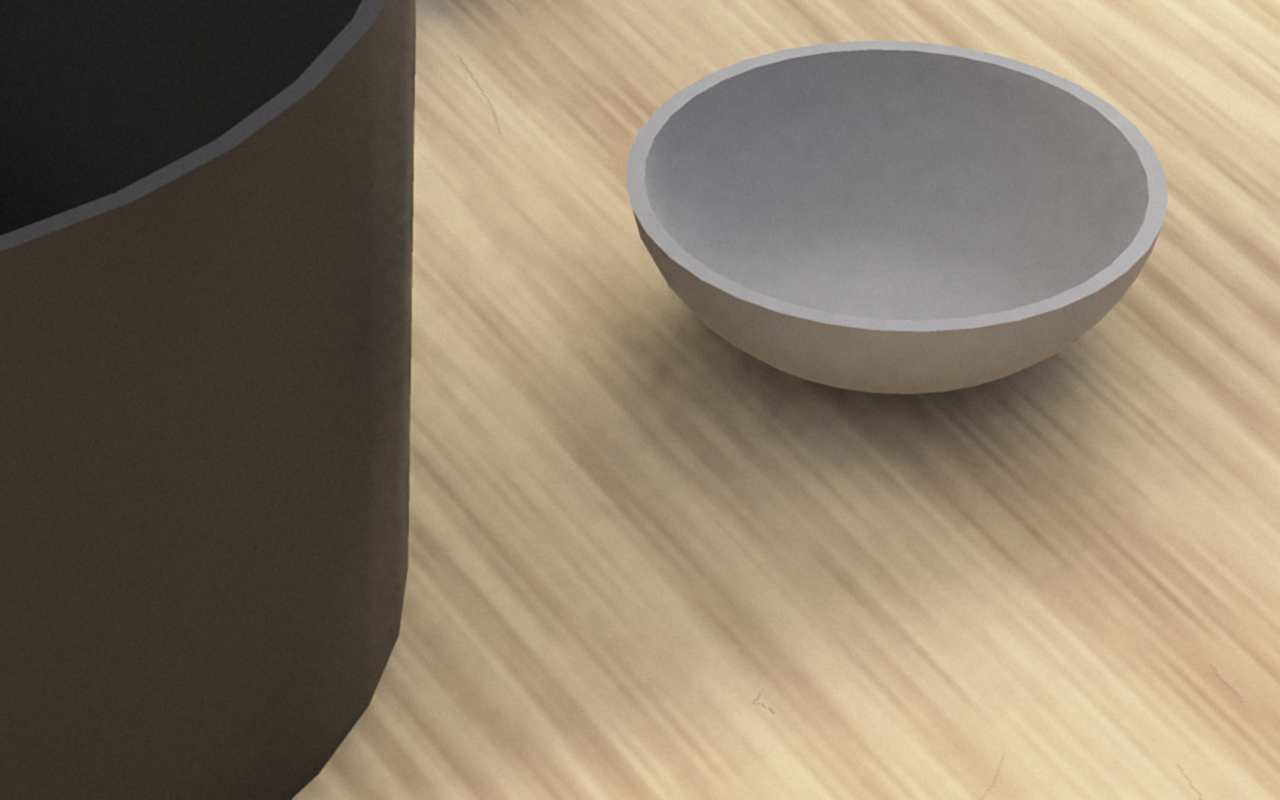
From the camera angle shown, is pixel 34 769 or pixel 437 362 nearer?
pixel 34 769

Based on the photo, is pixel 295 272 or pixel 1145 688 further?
pixel 1145 688

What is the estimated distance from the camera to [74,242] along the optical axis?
55.4 centimetres

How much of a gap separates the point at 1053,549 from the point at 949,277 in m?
0.07

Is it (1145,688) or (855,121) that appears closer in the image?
(1145,688)

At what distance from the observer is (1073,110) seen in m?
0.75

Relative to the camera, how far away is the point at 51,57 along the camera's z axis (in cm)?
73.1

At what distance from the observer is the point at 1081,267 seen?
73.9 cm

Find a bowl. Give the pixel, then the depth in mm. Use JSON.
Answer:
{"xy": [895, 211], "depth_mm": 760}

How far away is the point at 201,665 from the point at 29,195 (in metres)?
0.16

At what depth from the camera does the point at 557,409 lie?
2.364 ft

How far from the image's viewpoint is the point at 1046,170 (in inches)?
29.67

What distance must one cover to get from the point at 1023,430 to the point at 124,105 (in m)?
0.15

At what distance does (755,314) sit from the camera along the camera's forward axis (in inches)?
27.52

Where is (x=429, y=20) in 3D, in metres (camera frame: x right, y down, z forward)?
(-0.038, -0.069, 0.819)

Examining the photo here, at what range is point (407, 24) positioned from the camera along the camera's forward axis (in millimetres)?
614

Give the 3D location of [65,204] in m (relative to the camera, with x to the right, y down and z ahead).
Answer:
(-0.094, -0.032, 0.746)

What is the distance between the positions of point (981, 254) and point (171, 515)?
8.04 inches
